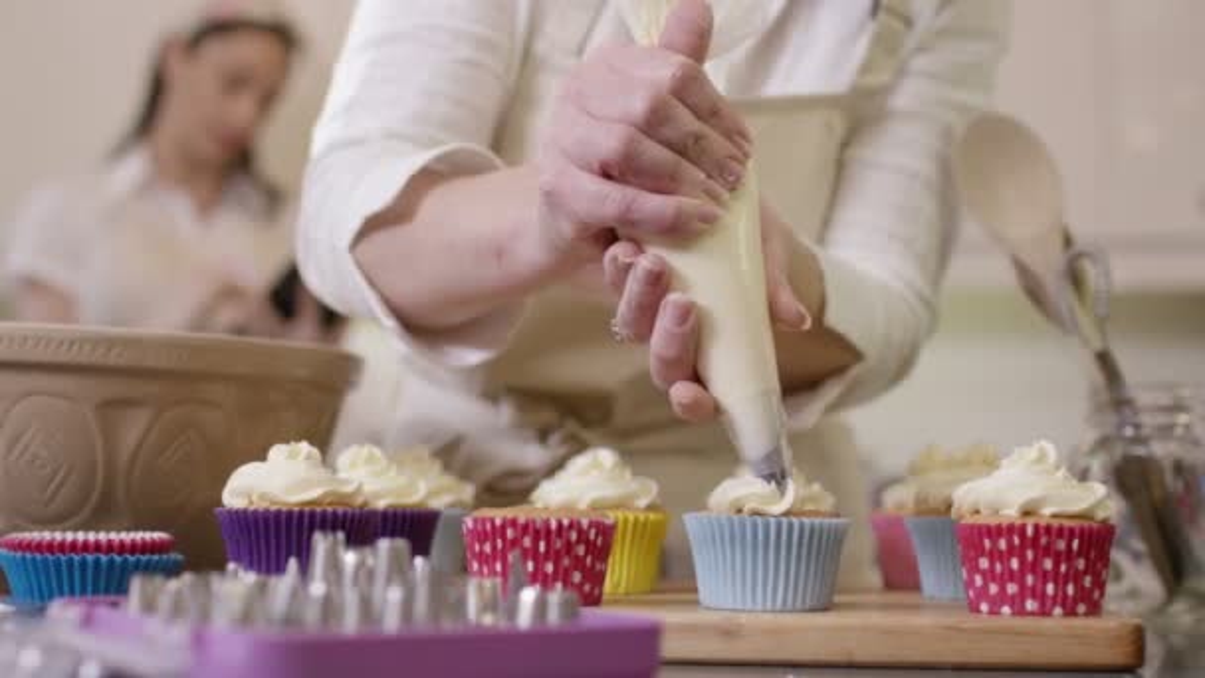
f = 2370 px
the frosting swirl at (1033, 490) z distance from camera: 107 cm
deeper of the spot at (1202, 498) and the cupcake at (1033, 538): The spot at (1202, 498)
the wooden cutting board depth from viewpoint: 96 cm
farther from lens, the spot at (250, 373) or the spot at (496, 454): The spot at (496, 454)
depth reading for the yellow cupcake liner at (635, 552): 112 cm
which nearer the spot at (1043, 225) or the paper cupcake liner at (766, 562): The paper cupcake liner at (766, 562)
